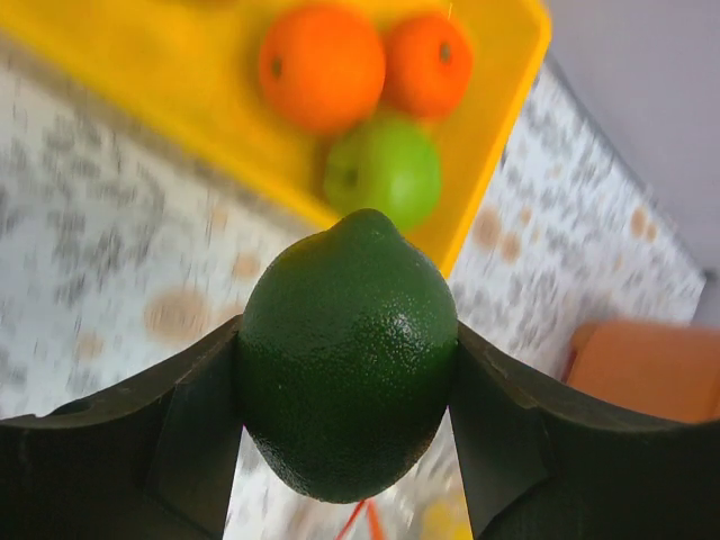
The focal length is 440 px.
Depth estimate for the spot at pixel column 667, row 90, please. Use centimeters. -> About 42.3 cm.
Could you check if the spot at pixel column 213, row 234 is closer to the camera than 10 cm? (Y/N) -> N
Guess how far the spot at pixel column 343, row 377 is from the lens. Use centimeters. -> Somewhere near 10.3 cm.
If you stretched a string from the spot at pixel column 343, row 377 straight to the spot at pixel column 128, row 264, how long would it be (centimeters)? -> About 20.8 cm, straight-line.
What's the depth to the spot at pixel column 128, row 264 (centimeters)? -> About 26.2 cm from the camera.
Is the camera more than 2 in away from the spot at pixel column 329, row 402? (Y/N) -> Y
